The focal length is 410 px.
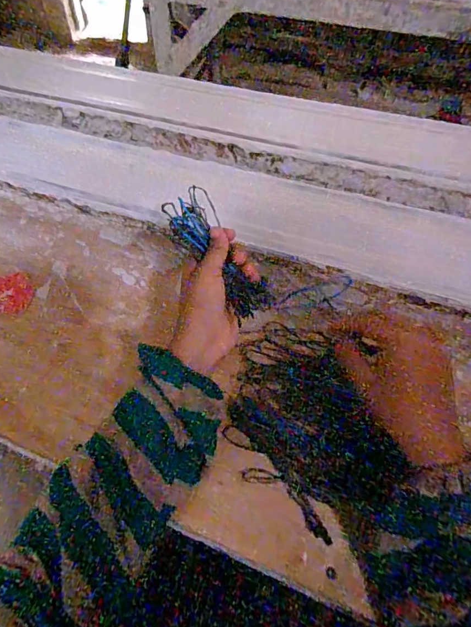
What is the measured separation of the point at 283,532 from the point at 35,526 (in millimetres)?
203

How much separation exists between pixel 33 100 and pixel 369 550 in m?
0.784

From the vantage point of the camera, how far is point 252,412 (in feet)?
1.362

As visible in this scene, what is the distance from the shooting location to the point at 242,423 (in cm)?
40.9

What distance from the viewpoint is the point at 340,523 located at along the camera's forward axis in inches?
15.33

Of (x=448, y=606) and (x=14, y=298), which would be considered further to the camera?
(x=14, y=298)

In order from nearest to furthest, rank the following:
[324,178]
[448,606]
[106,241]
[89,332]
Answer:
[448,606]
[89,332]
[106,241]
[324,178]

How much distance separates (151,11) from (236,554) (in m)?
1.677

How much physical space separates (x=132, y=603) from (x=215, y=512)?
8.8 centimetres

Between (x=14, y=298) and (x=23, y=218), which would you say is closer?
(x=14, y=298)

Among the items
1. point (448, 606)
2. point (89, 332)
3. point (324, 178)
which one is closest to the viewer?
point (448, 606)

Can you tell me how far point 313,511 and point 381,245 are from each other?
1.284 ft

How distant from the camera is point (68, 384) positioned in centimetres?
43.5

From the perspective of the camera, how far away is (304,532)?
38.8 cm

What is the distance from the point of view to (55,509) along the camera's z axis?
0.333 m

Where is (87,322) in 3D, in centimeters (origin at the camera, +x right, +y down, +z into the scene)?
(-17.1, 0.9, 46.3)

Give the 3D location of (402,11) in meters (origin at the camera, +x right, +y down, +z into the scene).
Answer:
(0.505, -0.915, 1.170)

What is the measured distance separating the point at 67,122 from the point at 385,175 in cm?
53.7

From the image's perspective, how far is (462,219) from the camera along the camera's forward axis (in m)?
0.596

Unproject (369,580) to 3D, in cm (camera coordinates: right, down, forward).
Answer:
(10.2, 20.4, 37.1)

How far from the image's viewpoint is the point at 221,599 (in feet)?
1.193

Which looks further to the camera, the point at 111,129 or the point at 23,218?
the point at 111,129

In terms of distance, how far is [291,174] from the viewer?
0.610 meters
